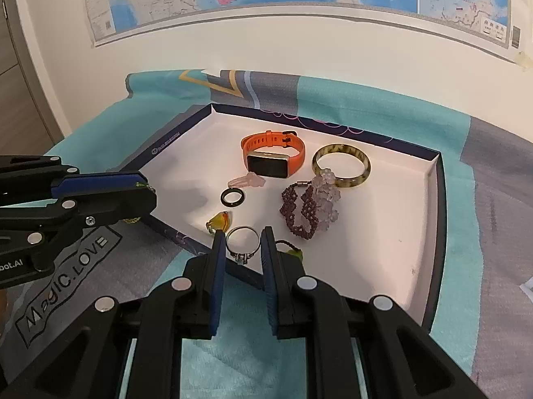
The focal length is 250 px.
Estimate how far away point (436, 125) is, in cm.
24.7
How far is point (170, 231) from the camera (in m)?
0.188
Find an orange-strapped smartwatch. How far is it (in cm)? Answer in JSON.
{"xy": [266, 164], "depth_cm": 24.1}
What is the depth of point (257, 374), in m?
0.119
